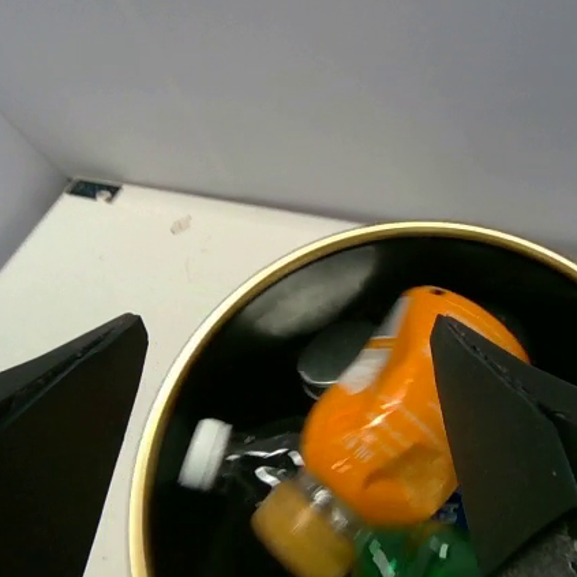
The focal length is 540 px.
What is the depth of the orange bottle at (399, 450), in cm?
19.6
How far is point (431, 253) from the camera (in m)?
0.27
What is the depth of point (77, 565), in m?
0.11
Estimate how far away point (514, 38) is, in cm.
37.4
